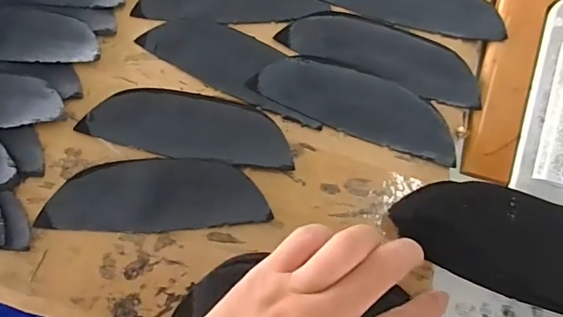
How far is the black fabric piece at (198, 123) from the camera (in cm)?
31.2
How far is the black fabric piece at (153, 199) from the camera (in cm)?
30.2
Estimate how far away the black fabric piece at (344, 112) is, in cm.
31.9
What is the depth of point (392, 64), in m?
0.329
